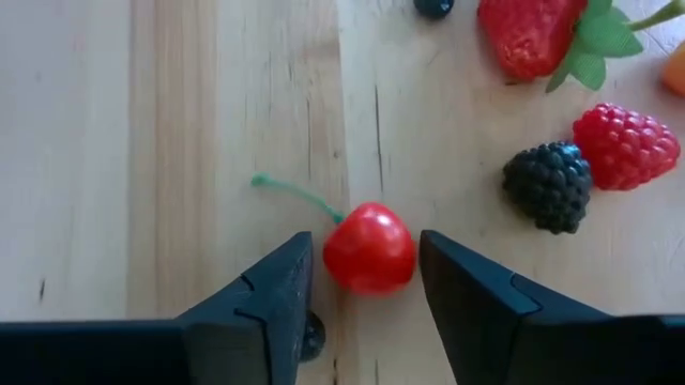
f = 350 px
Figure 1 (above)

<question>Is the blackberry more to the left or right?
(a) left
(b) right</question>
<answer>b</answer>
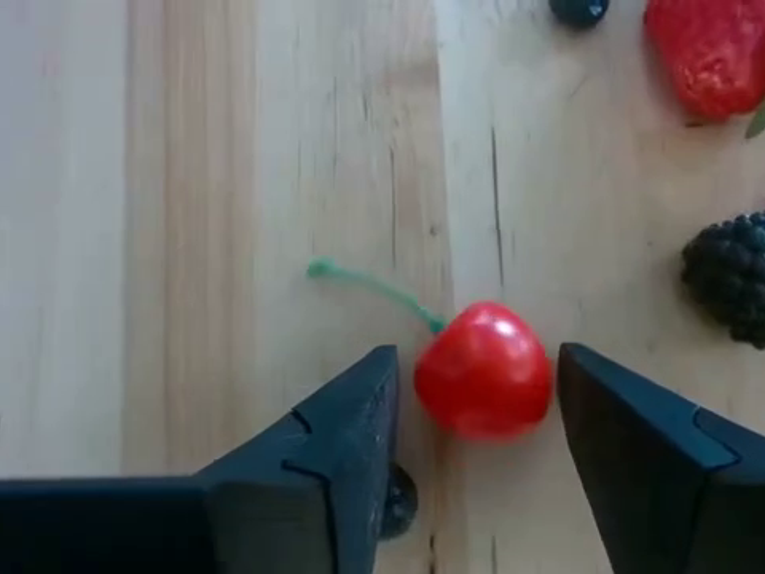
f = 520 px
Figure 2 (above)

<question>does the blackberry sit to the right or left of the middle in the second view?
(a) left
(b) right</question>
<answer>b</answer>
